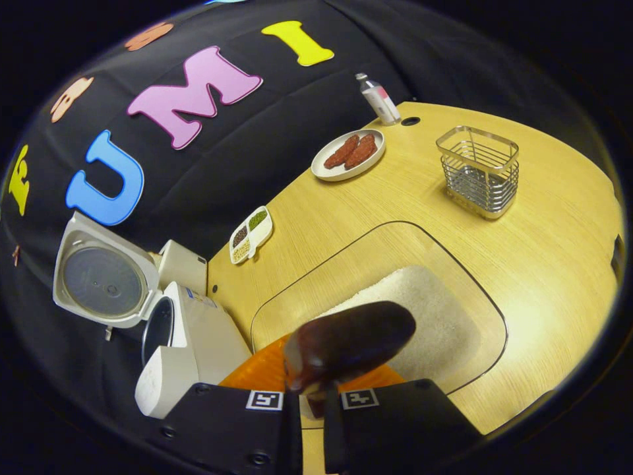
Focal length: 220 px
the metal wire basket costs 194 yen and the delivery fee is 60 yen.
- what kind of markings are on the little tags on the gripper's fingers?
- black and white square patterns
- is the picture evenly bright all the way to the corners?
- no, the corners are dark while the middle is well lit.
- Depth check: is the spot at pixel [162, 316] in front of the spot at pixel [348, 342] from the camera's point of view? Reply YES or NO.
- NO.
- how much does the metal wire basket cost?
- 194 yen
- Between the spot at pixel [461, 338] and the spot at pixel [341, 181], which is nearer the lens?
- The spot at pixel [461, 338] is closer.
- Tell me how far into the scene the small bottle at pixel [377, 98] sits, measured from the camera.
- Looks like 39.8 cm.
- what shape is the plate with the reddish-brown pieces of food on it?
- it's round.
